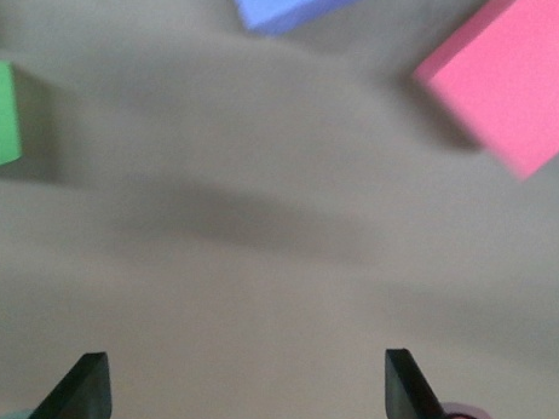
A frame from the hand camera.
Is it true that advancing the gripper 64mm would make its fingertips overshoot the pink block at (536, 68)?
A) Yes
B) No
A
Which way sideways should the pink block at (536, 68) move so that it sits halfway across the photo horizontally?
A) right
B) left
B
